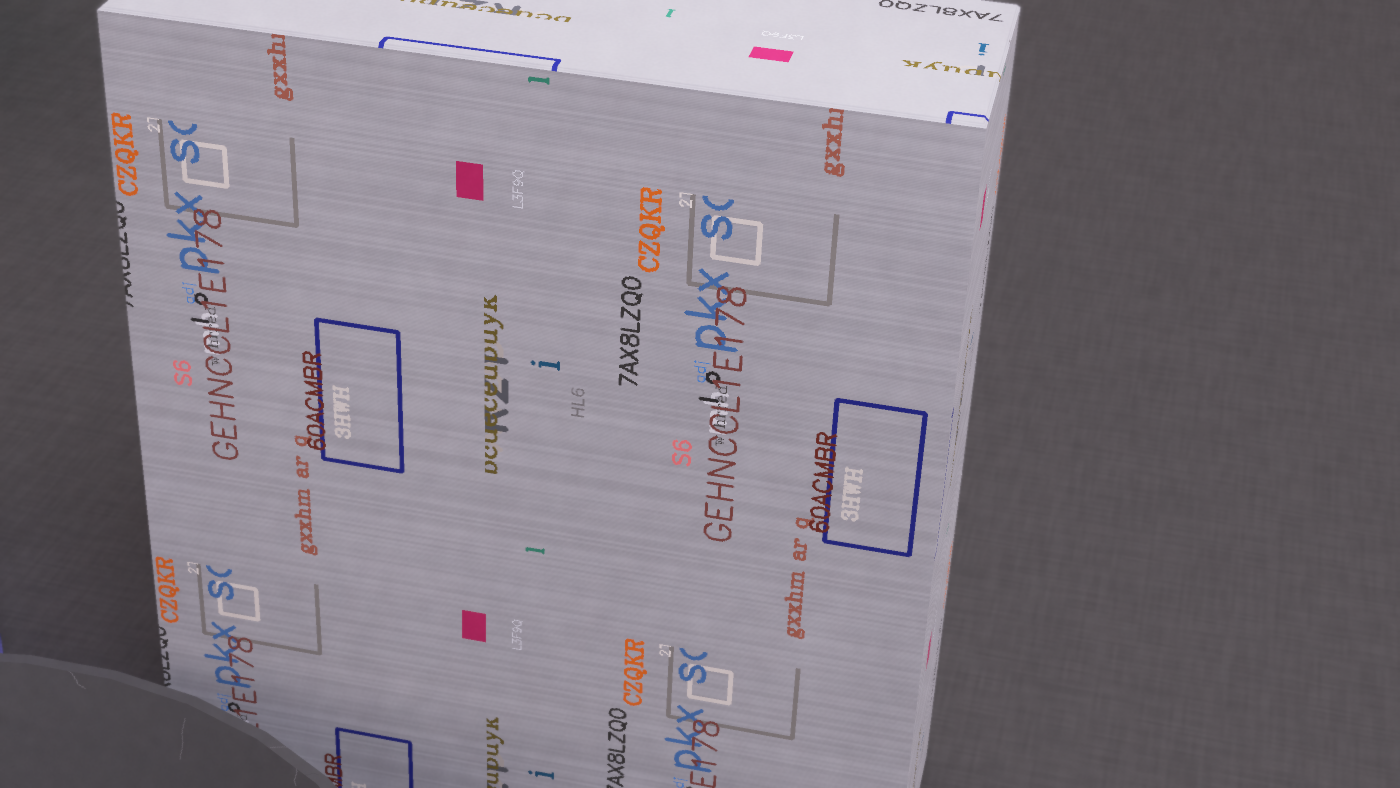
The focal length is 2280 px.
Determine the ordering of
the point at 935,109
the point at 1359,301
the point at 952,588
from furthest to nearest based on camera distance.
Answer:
the point at 1359,301, the point at 952,588, the point at 935,109

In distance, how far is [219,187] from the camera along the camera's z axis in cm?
45.8

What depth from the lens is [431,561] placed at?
49.4 cm

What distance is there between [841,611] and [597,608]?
0.054 m

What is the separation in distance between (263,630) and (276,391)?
6.5 centimetres

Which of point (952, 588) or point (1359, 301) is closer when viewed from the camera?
point (952, 588)

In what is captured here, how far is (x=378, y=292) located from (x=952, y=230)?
0.389 feet

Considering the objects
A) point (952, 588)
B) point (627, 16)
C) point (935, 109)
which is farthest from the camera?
point (952, 588)

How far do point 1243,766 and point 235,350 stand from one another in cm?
27.3

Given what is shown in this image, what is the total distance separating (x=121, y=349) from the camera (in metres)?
0.721

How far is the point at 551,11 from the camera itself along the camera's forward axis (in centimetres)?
45.1

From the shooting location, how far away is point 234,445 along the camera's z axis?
490 millimetres

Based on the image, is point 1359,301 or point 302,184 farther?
point 1359,301

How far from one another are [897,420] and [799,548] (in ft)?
0.127

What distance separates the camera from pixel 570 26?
17.50 inches

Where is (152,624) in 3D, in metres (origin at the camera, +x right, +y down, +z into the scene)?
(-0.145, 0.061, 0.603)

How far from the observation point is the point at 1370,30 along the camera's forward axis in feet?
3.273

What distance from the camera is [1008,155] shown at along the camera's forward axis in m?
0.873

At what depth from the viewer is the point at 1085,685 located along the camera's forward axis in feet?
1.962

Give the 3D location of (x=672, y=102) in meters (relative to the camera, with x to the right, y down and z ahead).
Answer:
(-0.005, -0.055, 0.426)

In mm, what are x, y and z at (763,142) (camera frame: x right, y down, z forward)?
(12, -47, 426)

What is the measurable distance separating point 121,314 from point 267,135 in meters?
0.310

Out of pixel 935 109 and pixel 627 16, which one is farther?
pixel 627 16
